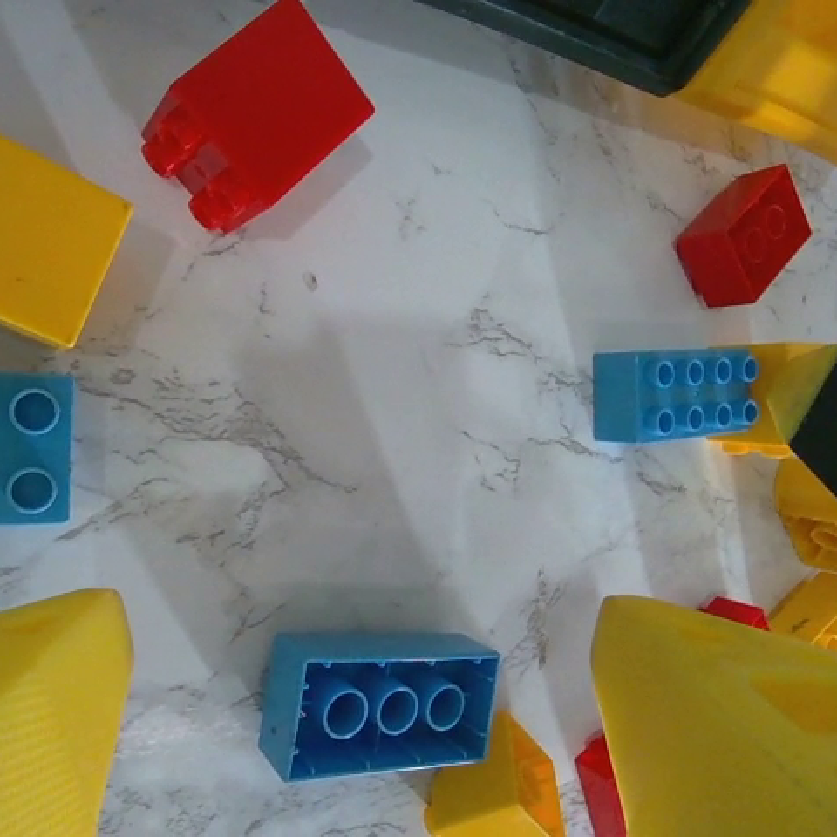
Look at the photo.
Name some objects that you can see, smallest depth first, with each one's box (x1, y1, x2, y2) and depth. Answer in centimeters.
red toy brick: [141, 0, 373, 232], 14.7 cm
blue toy brick: [260, 633, 500, 781], 18.0 cm
yellow toy brick: [425, 711, 565, 837], 19.4 cm
blue toy brick: [593, 349, 759, 443], 23.5 cm
red toy brick: [575, 734, 628, 837], 24.1 cm
red toy brick: [675, 164, 811, 307], 24.8 cm

